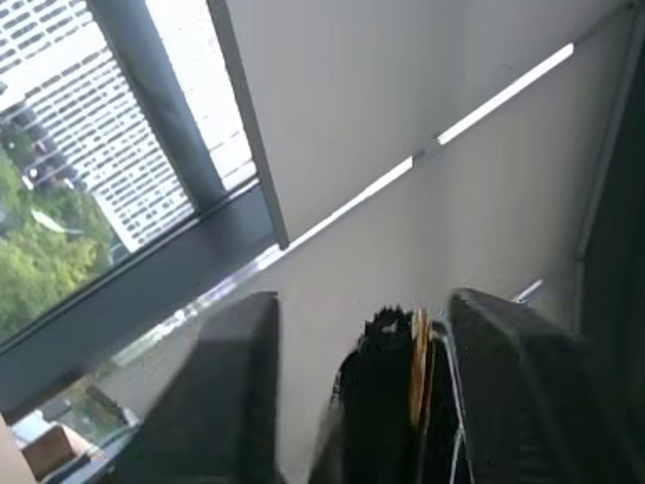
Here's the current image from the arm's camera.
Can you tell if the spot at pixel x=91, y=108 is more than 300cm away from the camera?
No
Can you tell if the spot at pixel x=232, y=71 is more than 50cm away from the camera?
Yes
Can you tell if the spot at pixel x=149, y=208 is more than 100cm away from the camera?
Yes
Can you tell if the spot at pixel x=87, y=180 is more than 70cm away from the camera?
Yes
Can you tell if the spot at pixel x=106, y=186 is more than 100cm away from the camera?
Yes
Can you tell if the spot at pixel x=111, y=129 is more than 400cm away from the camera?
No
